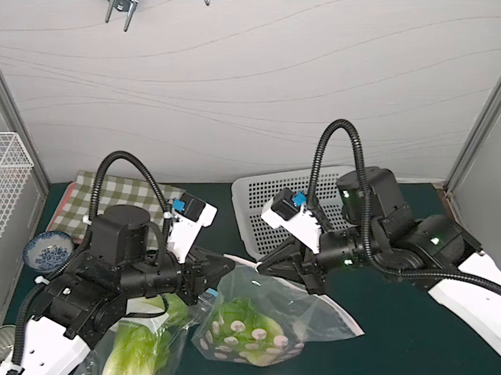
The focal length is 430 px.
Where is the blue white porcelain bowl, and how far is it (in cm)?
(50, 255), 106.7 cm
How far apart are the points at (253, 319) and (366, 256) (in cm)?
31.3
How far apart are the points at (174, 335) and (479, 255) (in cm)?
60.2
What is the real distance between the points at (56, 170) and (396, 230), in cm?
101.3
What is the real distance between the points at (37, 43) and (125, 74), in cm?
19.6
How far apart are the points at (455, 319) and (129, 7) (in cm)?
75.0
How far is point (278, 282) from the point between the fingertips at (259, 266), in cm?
3.7
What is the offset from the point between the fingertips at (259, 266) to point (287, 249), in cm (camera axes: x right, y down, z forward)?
3.7, -3.0, -5.4
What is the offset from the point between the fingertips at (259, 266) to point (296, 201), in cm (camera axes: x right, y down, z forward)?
4.2, -9.5, -10.0
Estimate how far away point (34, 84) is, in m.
1.003
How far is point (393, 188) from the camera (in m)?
0.516
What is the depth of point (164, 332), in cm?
85.2
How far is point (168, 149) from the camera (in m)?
1.159
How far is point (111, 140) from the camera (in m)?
1.132
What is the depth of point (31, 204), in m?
1.218
